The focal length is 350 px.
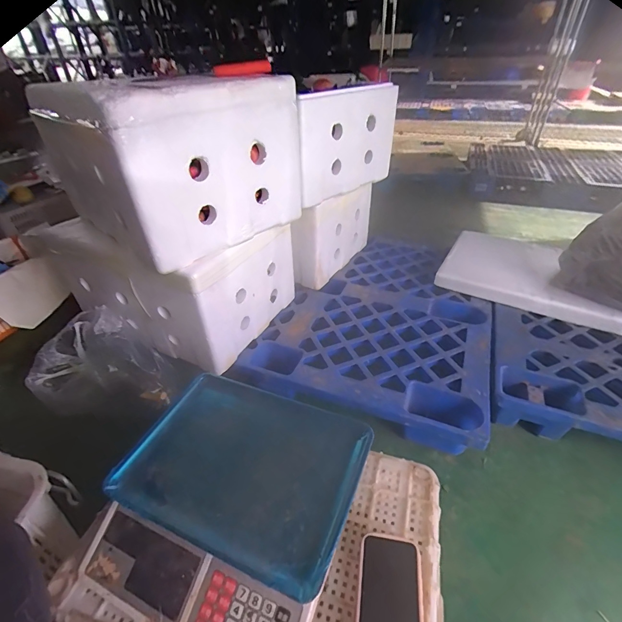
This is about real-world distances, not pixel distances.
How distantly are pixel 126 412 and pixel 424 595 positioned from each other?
869 millimetres

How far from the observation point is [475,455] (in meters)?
0.930

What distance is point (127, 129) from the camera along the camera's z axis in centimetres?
59.4

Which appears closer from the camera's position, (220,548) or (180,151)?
(220,548)

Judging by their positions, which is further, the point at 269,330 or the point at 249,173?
the point at 269,330

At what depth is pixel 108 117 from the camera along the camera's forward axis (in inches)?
23.14

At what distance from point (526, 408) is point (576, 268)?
1.922 feet

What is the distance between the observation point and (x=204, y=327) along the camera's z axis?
88.5cm

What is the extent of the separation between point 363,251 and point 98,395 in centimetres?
114.7

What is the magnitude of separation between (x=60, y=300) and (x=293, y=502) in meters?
1.306

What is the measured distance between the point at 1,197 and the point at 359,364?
58.02 inches

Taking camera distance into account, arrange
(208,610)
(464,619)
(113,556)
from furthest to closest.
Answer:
(464,619), (113,556), (208,610)

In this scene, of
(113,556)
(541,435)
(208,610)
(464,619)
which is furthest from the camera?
(541,435)

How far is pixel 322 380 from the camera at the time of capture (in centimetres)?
98.4

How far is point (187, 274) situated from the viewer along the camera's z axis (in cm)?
79.0

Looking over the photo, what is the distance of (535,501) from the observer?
0.841 meters

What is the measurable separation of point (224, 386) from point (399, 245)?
1236 mm

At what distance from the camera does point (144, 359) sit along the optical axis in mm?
980

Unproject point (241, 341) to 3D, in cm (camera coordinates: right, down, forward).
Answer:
(-21.1, 9.4, 105.7)

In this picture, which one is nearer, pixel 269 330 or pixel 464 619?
pixel 464 619

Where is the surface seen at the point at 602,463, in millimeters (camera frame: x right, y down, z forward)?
(777, 407, 929)

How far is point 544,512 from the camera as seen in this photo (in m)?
0.821

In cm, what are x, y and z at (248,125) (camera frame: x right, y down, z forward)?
(-13.6, -40.5, 76.1)
